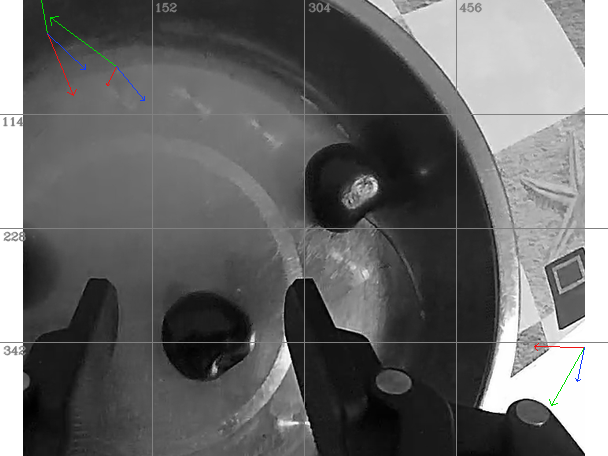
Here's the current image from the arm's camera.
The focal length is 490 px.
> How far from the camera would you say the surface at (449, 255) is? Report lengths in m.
0.143 m
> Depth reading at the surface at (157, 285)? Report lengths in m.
0.156 m
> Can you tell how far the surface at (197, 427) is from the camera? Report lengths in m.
0.152 m
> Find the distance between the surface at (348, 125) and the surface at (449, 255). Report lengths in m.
0.054 m
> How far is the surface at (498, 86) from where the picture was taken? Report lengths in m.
0.167 m
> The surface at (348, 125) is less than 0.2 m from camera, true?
Yes
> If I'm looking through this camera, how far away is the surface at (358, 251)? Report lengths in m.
0.159 m
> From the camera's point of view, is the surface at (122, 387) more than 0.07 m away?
Yes
